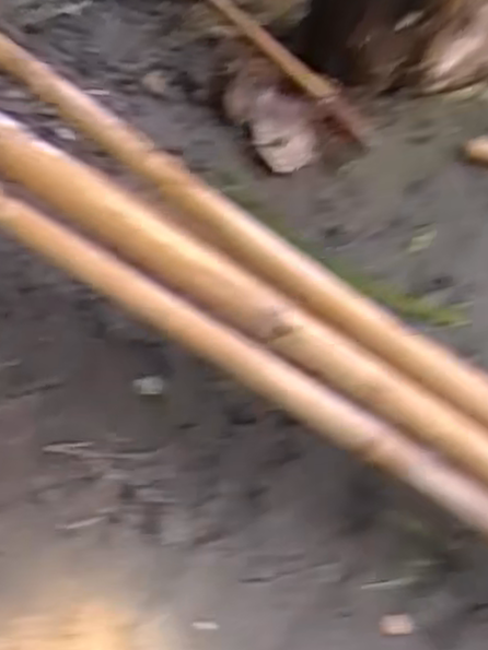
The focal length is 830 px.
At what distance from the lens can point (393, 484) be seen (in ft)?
2.815

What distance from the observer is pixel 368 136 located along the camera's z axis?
1.290m

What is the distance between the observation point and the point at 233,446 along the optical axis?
34.07 inches

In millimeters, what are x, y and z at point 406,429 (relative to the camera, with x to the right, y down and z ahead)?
(142, 94, 752)

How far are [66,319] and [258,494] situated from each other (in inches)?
12.06

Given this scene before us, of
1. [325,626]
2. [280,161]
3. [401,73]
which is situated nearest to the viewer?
[325,626]

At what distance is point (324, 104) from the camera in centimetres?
130.7

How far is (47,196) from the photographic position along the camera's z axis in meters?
0.792

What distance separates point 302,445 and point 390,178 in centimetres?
52.7

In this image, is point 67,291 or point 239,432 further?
point 67,291

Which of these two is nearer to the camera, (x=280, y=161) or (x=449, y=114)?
(x=280, y=161)

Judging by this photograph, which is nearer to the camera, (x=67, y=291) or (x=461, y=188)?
(x=67, y=291)

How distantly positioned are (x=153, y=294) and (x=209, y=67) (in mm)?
701

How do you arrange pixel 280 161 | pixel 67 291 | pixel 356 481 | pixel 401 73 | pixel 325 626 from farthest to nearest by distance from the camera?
pixel 401 73 > pixel 280 161 > pixel 67 291 > pixel 356 481 > pixel 325 626

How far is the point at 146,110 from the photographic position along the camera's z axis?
1302mm

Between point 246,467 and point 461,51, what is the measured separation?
2.744 ft

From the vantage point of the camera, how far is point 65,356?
2.950ft

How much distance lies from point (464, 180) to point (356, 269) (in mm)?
275

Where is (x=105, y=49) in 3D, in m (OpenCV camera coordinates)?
(-0.230, -0.453, 1.376)

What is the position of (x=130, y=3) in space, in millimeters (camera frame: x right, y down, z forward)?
(-206, -577, 1512)

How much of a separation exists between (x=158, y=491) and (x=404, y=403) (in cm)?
25.2

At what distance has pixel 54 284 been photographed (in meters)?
0.977

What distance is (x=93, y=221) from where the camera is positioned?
30.90 inches
